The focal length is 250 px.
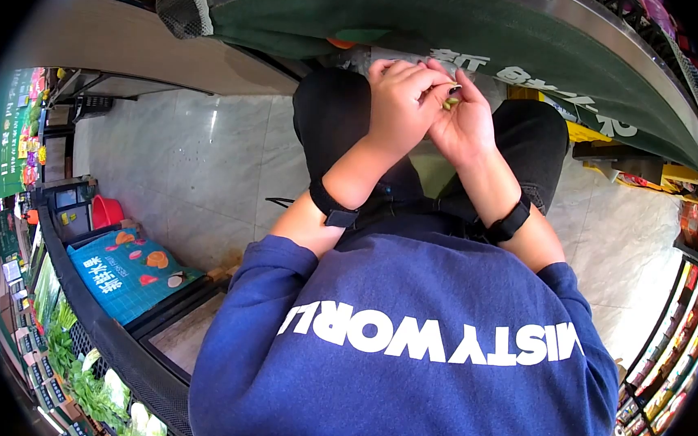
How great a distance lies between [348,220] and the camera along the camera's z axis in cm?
29.7

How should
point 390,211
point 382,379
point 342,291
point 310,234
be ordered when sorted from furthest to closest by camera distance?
point 390,211 → point 310,234 → point 342,291 → point 382,379

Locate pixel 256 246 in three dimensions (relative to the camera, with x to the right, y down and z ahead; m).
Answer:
(-0.107, 0.033, 0.277)

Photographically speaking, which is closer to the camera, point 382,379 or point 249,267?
point 382,379

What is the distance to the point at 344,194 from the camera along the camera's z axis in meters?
0.276

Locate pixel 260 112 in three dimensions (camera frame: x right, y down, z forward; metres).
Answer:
(-0.432, -0.509, 1.079)

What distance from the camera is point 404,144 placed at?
0.244m

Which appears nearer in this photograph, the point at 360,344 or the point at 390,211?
the point at 360,344

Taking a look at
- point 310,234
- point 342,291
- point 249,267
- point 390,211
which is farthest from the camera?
point 390,211

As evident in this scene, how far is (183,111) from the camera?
1.213 m

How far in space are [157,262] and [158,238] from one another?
47.6cm

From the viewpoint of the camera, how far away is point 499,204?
23.3 cm

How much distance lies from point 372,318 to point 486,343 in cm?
9.0

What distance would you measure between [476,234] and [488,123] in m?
0.129

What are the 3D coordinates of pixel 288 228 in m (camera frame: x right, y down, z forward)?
(-0.073, 0.012, 0.296)

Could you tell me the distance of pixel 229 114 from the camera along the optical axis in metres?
1.115

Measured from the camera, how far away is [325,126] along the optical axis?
415 mm

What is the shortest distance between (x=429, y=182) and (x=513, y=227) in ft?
0.987

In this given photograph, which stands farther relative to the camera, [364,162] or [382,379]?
[364,162]

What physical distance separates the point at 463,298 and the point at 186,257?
64.93 inches

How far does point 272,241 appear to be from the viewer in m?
0.274

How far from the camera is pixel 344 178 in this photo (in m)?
0.273

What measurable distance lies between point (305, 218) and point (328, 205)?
31mm
